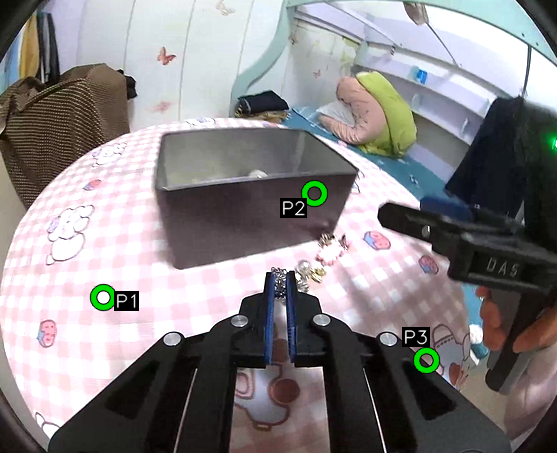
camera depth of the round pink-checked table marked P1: 10.8 cm.
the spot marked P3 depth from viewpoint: 11.1 cm.
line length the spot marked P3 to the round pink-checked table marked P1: 23.8 cm.
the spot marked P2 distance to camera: 14.6 cm.
